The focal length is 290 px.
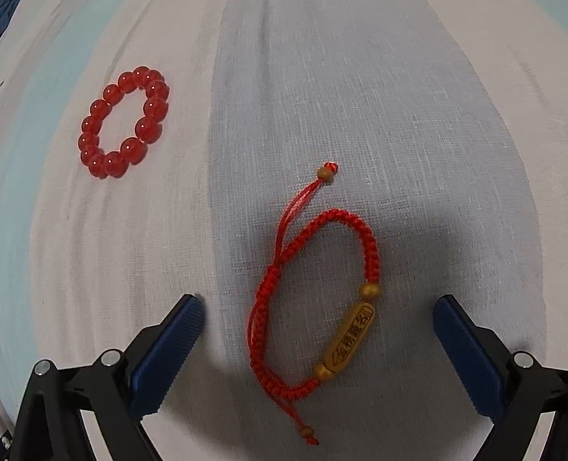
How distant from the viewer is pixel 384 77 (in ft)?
0.390

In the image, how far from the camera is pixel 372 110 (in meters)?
0.116

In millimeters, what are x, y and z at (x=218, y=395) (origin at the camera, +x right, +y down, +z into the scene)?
(-29, 69, 104)

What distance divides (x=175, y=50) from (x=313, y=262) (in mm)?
161

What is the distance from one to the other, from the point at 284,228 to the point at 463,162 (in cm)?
8.2

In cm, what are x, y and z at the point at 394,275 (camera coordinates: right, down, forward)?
(4.1, 1.7, 10.1)

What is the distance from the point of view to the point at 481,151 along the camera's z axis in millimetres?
103

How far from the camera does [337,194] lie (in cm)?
11.1

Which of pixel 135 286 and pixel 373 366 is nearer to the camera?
pixel 373 366

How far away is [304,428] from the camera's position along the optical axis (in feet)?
0.309

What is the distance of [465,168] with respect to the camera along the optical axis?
0.103 meters

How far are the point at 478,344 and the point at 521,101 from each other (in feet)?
0.432

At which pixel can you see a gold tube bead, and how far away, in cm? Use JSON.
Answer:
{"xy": [350, 337], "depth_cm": 9.7}

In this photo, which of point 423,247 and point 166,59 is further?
point 166,59

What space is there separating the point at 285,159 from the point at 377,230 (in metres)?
0.048

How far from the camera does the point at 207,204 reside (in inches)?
4.73

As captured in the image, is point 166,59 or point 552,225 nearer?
point 552,225

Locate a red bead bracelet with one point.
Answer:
(125, 121)

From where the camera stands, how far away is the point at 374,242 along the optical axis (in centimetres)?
10.2
